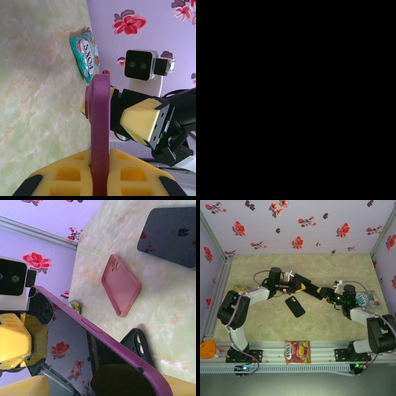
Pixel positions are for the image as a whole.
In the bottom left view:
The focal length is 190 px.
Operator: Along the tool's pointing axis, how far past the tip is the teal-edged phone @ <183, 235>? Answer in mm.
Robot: approximately 190 mm
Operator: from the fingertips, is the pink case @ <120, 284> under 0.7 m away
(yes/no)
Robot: yes
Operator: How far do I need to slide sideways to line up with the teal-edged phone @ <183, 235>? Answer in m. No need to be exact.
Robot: right by 0.11 m
